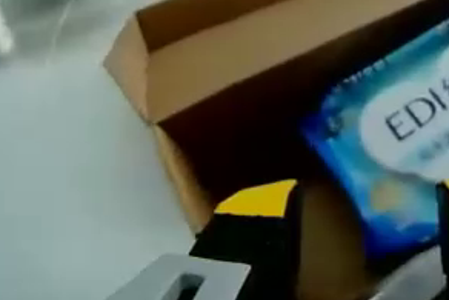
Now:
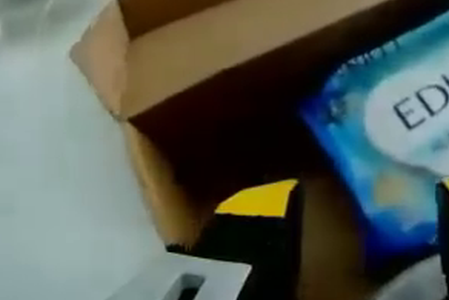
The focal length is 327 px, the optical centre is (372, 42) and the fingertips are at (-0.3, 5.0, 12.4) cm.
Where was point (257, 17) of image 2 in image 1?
[269, 32]
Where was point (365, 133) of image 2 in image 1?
[361, 143]
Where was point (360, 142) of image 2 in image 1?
[357, 153]
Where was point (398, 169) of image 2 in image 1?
[392, 177]
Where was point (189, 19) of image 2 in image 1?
[202, 34]
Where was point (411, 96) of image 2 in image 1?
[401, 109]
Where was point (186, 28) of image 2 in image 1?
[200, 43]
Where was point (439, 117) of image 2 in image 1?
[426, 128]
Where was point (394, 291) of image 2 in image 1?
[392, 286]
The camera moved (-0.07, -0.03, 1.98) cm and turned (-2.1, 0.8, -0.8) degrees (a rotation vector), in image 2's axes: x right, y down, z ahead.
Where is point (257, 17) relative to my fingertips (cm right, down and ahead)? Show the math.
In image 1: (269, 32)
Lens distortion: small
Corrected for the turn = (269, 32) rotated by (2.1, -0.8, 0.8) degrees = (264, 18)
Shift in x = 264 - 257 = 7 px, too small to triangulate
Depth ≈ 20.8 cm
Right of the camera ≈ -7.7 cm
Down from the camera ≈ -1.6 cm
From the fingertips = (right, down, depth) - fingertips = (-7.7, -1.6, 20.8) - (-0.3, 5.0, 12.4) = (-7.4, -6.6, 8.4) cm
Between the fingers? no
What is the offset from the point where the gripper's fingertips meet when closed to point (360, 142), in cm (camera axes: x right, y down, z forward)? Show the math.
In image 1: (357, 153)
Lens distortion: small
Corrected for the turn = (357, 153) rotated by (2.1, -0.8, 0.8) degrees = (351, 140)
Shift in x = 351 - 360 = -9 px, too small to triangulate
Depth ≈ 16.1 cm
Right of the camera ≈ -0.6 cm
Down from the camera ≈ 5.1 cm
From the fingertips = (right, down, depth) - fingertips = (-0.6, 5.1, 16.1) - (-0.3, 5.0, 12.4) = (-0.3, 0.1, 3.7) cm
Between the fingers? no
